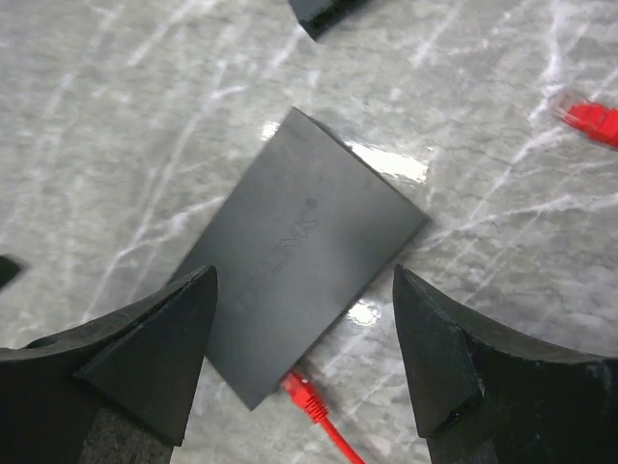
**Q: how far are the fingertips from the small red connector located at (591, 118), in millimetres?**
154 mm

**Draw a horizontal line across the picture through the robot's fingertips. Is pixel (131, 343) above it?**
no

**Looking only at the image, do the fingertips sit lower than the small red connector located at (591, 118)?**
yes

